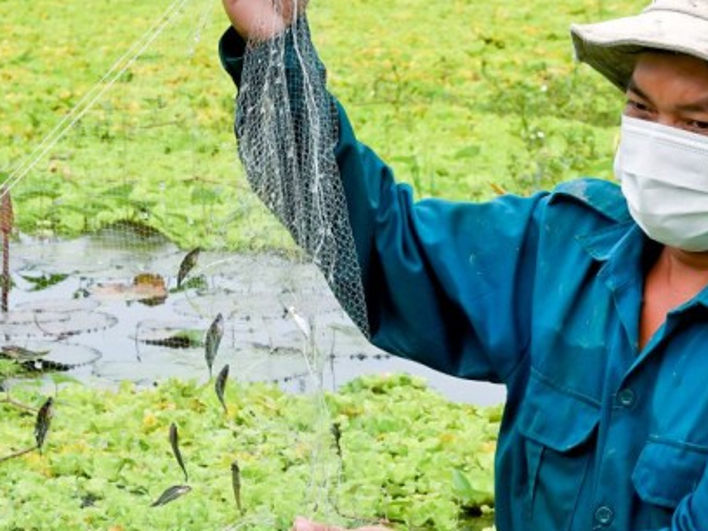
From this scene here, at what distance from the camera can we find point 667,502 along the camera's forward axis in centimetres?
239

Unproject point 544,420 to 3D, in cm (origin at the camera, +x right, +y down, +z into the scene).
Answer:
(24, 20, 255)

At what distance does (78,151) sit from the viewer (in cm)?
699

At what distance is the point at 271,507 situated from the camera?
372 cm

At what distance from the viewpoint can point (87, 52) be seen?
9291 millimetres

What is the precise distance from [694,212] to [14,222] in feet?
11.2

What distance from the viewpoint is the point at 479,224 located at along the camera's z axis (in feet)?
8.85

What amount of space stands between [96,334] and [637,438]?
9.33 feet

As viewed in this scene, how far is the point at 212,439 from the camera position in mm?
4232

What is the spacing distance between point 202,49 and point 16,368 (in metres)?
0.92

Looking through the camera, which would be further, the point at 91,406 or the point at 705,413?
the point at 91,406

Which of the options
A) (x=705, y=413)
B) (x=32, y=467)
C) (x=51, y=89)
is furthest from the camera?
(x=51, y=89)

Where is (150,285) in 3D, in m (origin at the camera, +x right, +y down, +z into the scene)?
(-0.56, 0.06, 5.46)

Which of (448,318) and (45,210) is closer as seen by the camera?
(448,318)

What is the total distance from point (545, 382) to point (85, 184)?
159 inches

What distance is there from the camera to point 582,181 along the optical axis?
275 cm

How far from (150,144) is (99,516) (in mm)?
2719

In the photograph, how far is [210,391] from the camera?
4552 mm

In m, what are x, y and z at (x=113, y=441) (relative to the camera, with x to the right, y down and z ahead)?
(-0.51, 0.37, 4.20)

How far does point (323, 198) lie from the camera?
102 inches

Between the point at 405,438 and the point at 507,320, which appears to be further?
the point at 405,438

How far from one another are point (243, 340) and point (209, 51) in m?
1.29

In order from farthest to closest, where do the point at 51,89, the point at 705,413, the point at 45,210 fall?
1. the point at 51,89
2. the point at 45,210
3. the point at 705,413
